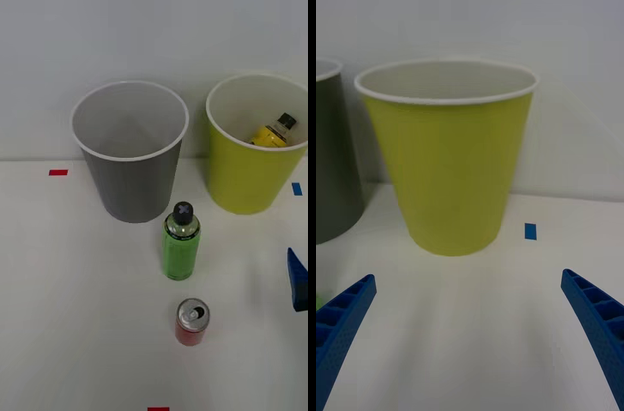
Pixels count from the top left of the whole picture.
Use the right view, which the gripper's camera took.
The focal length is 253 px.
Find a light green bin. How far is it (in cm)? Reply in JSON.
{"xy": [448, 160], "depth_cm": 26.1}
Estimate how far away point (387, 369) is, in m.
0.26
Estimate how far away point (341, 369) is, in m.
0.26
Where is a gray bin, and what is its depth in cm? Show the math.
Position in the image: (333, 154)
Edge pixels: (340, 66), (340, 234)
Size in the image = 234 - 66 = 168 px
Physical size ≈ 24.2 cm
Depth = focal length × physical size / size in the image = 253 × 24.2 / 168 = 36.4 cm
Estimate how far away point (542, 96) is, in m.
0.38
